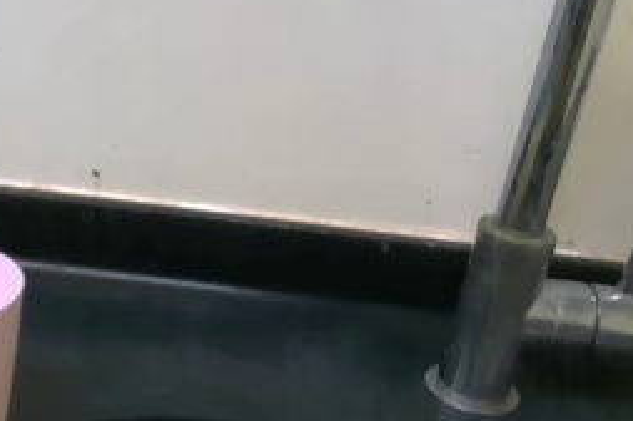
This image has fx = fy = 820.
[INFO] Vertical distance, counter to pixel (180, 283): 0 cm
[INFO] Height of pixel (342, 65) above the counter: 15 cm
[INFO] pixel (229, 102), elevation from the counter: 12 cm
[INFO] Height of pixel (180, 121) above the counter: 10 cm
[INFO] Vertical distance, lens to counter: 24 cm
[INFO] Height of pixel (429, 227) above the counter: 5 cm
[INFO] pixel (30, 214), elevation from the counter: 3 cm
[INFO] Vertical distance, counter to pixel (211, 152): 8 cm
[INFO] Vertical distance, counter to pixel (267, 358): 0 cm
